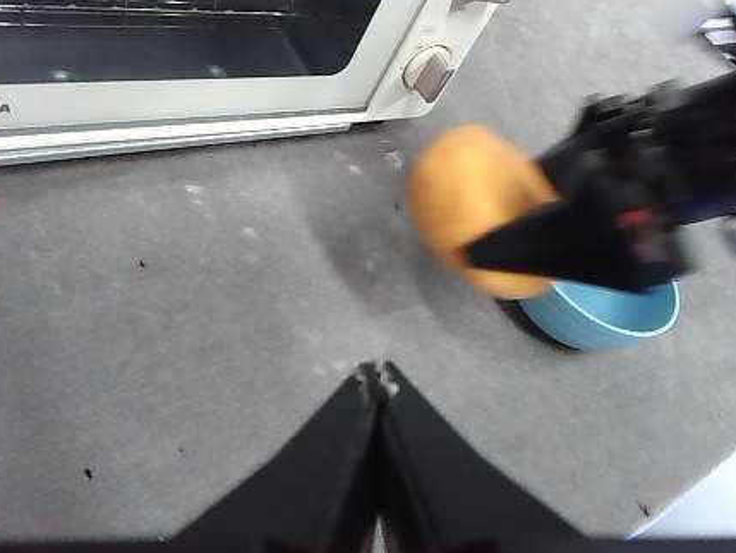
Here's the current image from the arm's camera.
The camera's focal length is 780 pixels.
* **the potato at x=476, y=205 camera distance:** 377 mm
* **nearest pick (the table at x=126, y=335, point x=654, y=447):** the table at x=126, y=335
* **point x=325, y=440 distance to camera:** 101 mm
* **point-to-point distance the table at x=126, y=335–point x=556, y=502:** 259 mm
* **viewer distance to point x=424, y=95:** 538 mm
